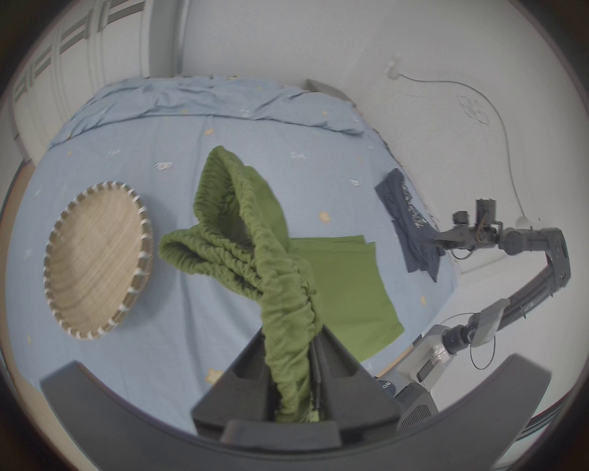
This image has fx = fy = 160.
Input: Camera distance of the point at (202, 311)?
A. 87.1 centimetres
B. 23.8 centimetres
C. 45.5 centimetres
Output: B
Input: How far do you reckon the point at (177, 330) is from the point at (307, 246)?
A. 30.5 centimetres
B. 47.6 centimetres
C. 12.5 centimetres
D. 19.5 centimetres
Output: A
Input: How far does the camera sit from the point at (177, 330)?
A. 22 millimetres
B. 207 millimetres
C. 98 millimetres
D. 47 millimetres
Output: B
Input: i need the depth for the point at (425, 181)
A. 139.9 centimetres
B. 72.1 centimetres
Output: B
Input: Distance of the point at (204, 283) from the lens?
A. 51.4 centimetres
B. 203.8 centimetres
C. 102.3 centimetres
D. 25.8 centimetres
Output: D
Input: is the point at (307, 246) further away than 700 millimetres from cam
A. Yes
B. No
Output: B
